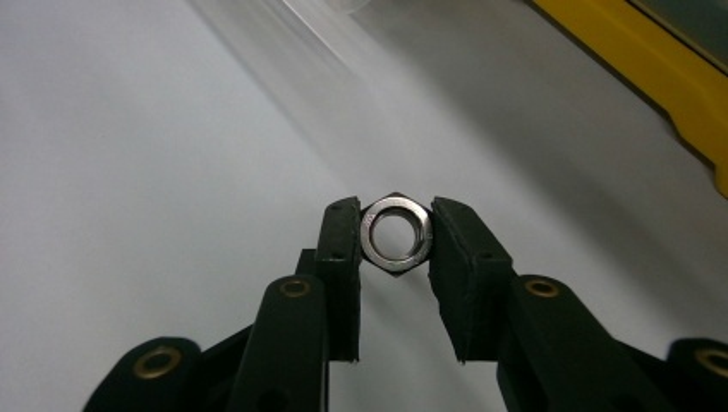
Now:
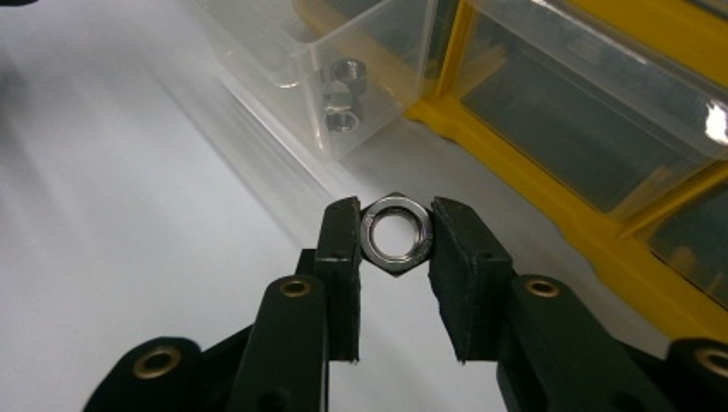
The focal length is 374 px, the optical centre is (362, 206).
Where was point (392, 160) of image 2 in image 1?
[431, 23]
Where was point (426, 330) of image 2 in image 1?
hidden
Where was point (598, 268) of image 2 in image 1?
[724, 168]
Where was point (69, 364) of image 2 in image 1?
[18, 276]
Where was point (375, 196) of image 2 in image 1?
[407, 71]
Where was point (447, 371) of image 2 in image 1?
hidden
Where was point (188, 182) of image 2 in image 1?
[159, 53]
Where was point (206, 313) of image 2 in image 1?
[186, 218]
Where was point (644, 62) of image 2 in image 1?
out of view
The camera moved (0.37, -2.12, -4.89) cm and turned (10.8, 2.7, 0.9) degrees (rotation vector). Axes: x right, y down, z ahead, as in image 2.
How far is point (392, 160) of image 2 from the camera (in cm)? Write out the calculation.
Match in image 1: (431, 23)
Lens distortion: small
Corrected for the turn = (431, 23) rotated by (-10.8, -2.7, -0.9) degrees = (407, 104)
Disparity in y = 104 - 160 = -56 px
Pixels from centre = 104 - 206 = -102 px
Depth = (focal length * move down - pixels from centre * move ahead) / disparity = (374 * (-2.12) - (-102) * (-4.89)) / (-56) = (-792.88 - 498.78) / (-56) = -1291.66 / (-56) = 23.1 cm
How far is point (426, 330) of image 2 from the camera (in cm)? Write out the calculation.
Match in image 1: hidden, so can't triangulate
Depth by eye: about 18.2 cm
